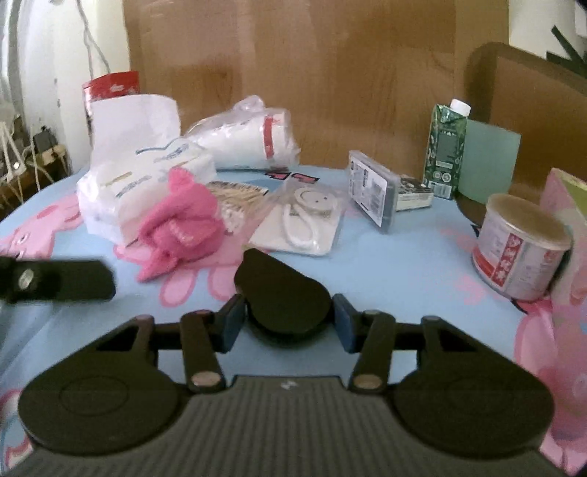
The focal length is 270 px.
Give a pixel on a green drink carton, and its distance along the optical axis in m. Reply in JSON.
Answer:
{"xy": [444, 146], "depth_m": 0.280}

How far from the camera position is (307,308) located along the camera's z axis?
0.422 feet

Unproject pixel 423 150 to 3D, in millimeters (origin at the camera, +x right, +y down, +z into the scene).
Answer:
(204, -126, 354)

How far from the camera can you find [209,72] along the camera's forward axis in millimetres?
423

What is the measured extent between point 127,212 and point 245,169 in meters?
0.189

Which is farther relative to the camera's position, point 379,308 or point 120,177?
point 120,177

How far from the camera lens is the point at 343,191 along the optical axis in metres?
0.304

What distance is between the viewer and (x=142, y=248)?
219 mm

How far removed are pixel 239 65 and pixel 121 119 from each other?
27.2cm

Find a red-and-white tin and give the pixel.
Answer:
[521,245]

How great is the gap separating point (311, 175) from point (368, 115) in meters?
0.137

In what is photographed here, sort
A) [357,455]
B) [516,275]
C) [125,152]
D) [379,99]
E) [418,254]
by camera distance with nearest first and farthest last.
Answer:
1. [357,455]
2. [516,275]
3. [418,254]
4. [125,152]
5. [379,99]

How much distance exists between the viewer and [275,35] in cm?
34.4

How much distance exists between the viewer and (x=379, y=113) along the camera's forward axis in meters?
0.356

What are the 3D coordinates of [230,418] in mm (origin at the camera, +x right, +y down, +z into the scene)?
(-11, 36, 43)

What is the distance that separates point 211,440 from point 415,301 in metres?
0.158

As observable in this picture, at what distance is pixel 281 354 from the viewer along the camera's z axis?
0.132 m

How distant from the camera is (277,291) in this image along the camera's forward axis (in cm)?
13.8

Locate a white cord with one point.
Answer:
(305, 220)

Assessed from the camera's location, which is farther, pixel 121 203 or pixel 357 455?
pixel 121 203

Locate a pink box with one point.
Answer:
(565,206)
